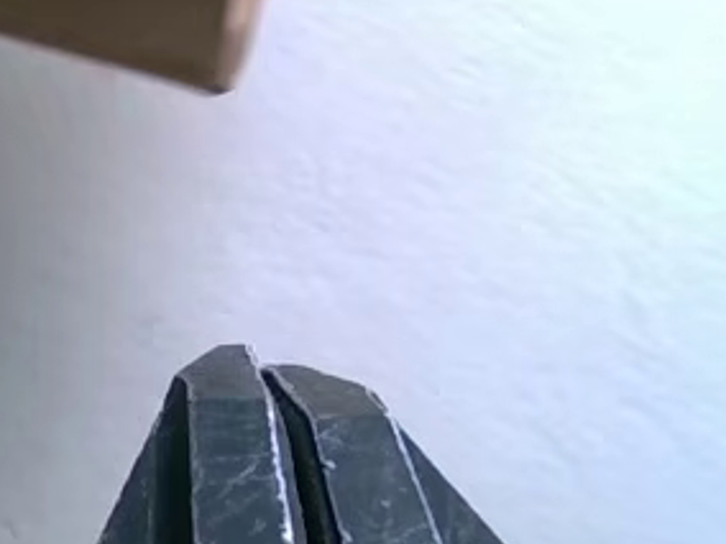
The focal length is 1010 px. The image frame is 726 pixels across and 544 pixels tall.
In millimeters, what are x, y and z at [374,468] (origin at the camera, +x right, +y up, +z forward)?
(1, -14, 74)

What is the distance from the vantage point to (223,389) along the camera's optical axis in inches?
3.08

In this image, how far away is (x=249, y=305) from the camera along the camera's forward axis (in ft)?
0.558

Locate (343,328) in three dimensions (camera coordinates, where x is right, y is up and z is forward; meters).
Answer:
(-0.004, -0.009, 0.172)

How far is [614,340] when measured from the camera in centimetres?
17.8

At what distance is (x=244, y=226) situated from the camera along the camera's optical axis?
0.177 meters

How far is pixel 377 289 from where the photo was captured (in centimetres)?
17.6

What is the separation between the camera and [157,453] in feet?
0.239

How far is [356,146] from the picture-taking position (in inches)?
7.51

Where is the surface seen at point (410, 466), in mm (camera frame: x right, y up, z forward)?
(3, -14, 75)

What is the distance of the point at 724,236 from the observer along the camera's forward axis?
193mm

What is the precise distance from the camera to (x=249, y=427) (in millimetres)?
75
